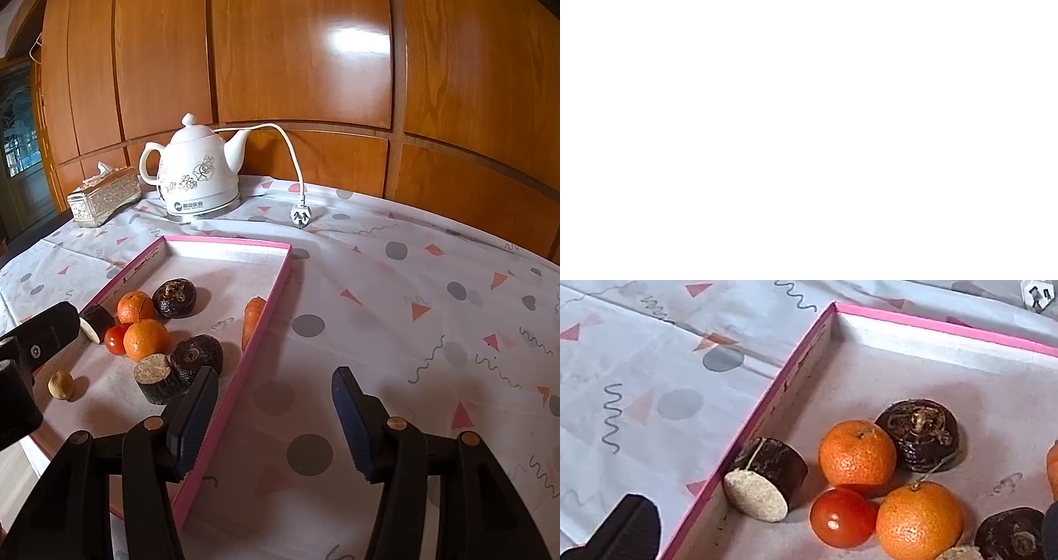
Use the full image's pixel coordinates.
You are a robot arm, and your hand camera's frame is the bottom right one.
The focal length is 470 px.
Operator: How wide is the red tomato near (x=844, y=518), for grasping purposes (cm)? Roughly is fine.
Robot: 3
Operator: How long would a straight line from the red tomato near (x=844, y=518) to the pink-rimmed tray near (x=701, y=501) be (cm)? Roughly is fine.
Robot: 6
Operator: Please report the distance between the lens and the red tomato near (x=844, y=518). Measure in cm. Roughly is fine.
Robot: 20
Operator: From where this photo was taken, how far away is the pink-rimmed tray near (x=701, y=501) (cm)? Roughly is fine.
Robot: 20
